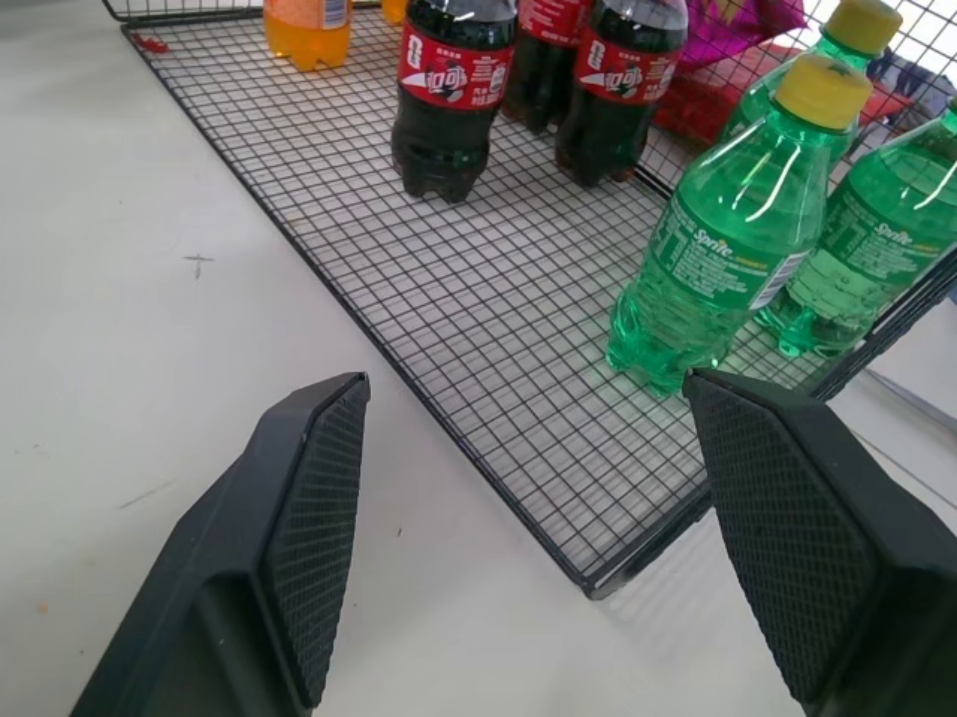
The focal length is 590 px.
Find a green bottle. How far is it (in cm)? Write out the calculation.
Position in the image: (733, 254)
Edges: (620, 371), (859, 72)
Size in pixels = √((859 - 620)² + (371 - 72)²) = 383 px
Real size ≈ 16.4 cm
Distance from the camera = focal length · real size / size in pixels = 590 · 16.4 / 383 = 25.3 cm
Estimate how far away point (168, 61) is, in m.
0.419
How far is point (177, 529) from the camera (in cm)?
6.4
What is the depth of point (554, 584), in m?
0.246
